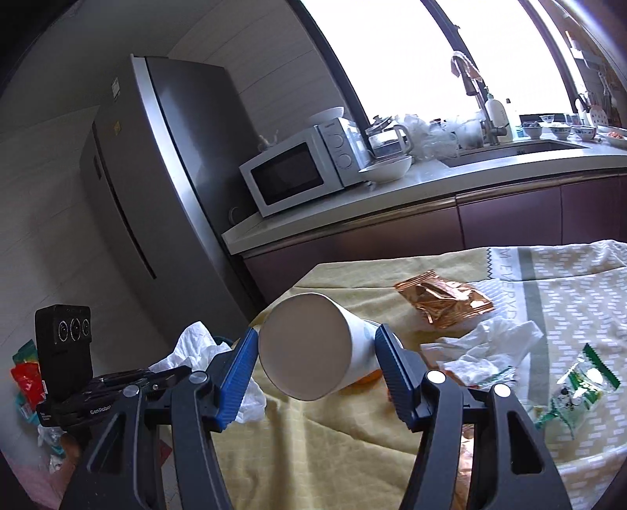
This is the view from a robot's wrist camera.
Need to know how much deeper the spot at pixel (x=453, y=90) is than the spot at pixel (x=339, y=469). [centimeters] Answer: 62.2 centimetres
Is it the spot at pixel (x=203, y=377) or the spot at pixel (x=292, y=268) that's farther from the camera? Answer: the spot at pixel (x=292, y=268)
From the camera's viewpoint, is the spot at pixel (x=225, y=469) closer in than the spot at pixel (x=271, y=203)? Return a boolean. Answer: true
